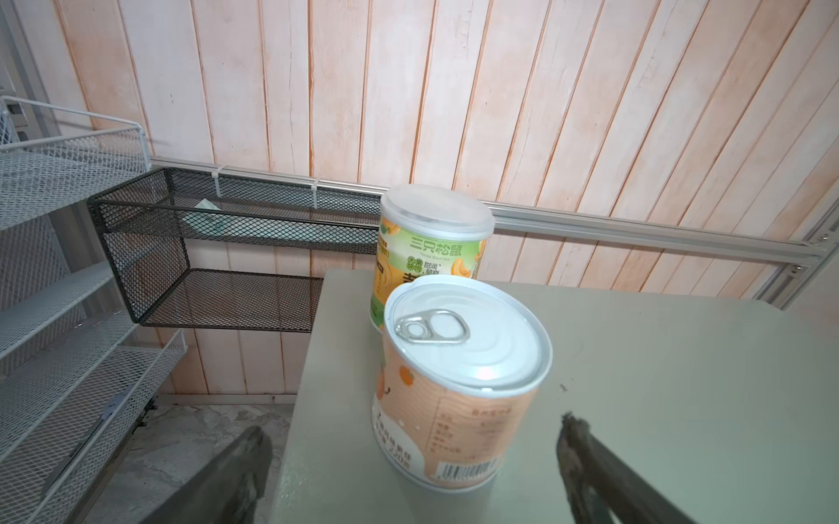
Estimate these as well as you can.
Can you estimate how wide the peach-labelled can at pixel 467,344 actually is (centimetres)? Round it.
Answer: Roughly 6 centimeters.
